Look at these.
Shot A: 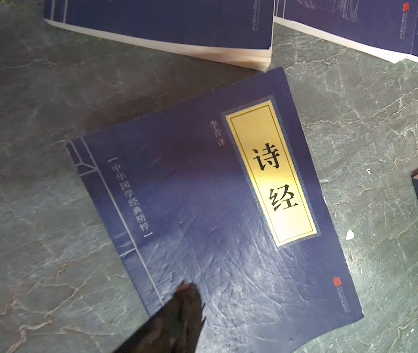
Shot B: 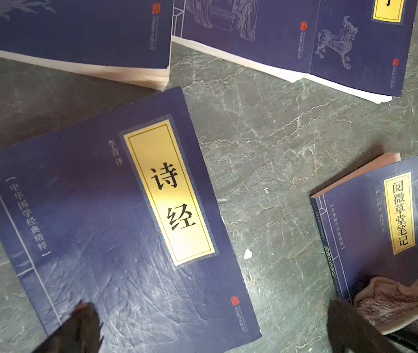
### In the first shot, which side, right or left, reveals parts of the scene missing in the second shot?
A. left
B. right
A.

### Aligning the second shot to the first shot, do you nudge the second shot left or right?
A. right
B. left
A.

